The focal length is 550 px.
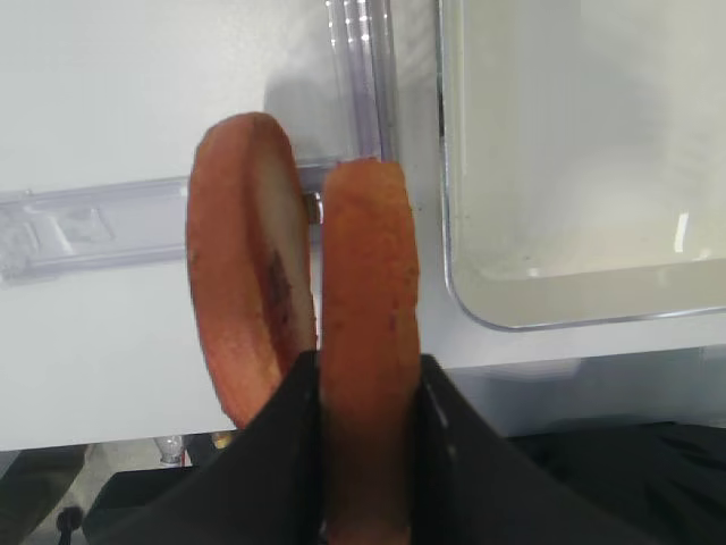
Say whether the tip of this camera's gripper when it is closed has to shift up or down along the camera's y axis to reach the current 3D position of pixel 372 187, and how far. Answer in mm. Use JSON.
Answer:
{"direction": "up", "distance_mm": 38}

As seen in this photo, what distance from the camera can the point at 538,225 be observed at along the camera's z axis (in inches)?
8.97

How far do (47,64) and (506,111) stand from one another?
168 mm

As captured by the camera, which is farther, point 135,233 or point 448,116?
point 135,233

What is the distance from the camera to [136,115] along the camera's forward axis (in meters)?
0.210

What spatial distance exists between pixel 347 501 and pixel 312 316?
9.4 centimetres

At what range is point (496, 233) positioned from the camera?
22.9 centimetres

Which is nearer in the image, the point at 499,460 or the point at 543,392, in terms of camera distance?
the point at 499,460

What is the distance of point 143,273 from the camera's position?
0.237 metres

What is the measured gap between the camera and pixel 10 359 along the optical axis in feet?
0.841

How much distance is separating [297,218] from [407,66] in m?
0.068

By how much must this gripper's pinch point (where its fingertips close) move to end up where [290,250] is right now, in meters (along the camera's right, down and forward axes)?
(-0.023, -0.027, 0.047)

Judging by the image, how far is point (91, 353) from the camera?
0.835ft

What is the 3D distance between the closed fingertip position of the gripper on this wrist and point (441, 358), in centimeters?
14.3

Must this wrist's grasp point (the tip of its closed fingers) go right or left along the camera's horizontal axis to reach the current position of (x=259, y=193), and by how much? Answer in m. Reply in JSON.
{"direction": "left", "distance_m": 0.028}

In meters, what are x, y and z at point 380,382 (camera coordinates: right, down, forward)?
(0.003, 0.022, 0.091)

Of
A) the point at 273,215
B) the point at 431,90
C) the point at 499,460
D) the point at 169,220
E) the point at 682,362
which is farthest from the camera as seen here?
the point at 682,362

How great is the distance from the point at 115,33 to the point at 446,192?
13.3 centimetres

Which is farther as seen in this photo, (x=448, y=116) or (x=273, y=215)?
(x=448, y=116)

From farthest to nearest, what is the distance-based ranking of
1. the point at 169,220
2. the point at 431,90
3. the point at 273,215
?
the point at 169,220
the point at 431,90
the point at 273,215

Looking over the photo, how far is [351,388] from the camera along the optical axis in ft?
0.299

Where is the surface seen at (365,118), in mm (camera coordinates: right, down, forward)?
(1, -48, 209)

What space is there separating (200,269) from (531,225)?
0.475ft

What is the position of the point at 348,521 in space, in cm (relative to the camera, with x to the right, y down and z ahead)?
(-0.3, 4.6, 9.4)

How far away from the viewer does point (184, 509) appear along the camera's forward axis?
2.53 inches

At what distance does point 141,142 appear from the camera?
0.701ft
